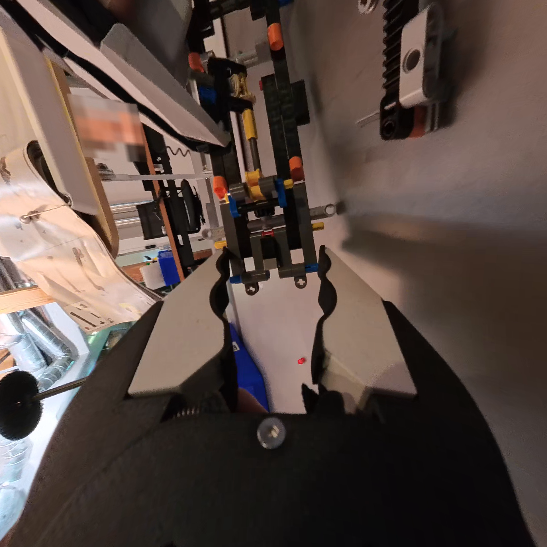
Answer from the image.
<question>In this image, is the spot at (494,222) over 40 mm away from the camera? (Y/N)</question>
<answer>Y</answer>
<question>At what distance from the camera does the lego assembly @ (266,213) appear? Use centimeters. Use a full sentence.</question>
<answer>From the viewpoint of this photo, the lego assembly @ (266,213) is 14.3 cm away.</answer>
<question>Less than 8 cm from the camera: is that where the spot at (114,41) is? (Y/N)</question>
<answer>N</answer>
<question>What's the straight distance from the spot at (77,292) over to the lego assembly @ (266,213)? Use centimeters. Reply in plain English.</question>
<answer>Straight-line distance, the spot at (77,292) to the lego assembly @ (266,213): 34.2 cm.</answer>
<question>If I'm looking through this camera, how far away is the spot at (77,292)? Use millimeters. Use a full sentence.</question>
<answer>In this image, the depth of the spot at (77,292) is roughly 331 mm.</answer>
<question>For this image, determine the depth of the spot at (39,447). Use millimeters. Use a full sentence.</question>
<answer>The distance between the lens and the spot at (39,447) is 2539 mm.</answer>
